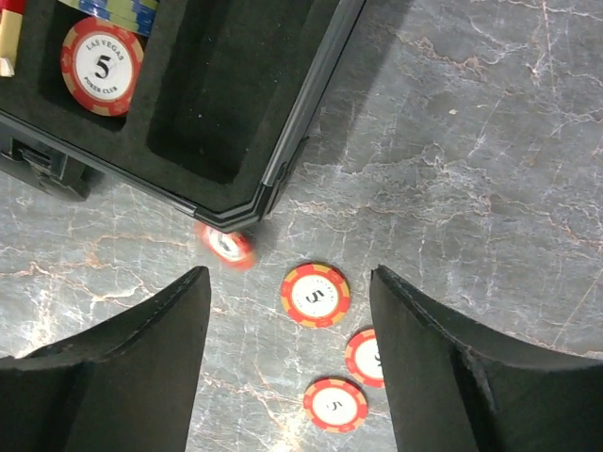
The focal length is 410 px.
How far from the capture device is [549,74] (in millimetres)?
185

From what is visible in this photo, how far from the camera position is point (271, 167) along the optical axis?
16.1 centimetres

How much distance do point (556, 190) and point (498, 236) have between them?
0.034m

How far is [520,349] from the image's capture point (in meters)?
0.075

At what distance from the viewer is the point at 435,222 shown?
8.37 inches

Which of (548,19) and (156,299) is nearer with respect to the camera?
(156,299)

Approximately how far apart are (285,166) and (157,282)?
13.1 centimetres

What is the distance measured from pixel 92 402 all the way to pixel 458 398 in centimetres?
6.0

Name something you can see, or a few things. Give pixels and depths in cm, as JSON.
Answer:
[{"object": "table", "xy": [510, 169], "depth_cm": 19.9}, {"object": "loose chips", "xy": [316, 295], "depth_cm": 23.2}, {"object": "briefcase", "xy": [264, 193], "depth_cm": 16.4}]

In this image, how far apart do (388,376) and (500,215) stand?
12.2 cm

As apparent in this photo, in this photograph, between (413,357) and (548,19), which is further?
(548,19)

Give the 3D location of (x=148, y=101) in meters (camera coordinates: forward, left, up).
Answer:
(0.162, 0.061, 0.050)

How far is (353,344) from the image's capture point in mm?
237

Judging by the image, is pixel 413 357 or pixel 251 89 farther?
pixel 251 89

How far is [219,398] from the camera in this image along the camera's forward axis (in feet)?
0.884

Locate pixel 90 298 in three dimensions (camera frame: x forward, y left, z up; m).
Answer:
(0.264, 0.139, -0.047)

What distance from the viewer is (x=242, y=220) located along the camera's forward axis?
6.61 inches

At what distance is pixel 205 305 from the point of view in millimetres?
141
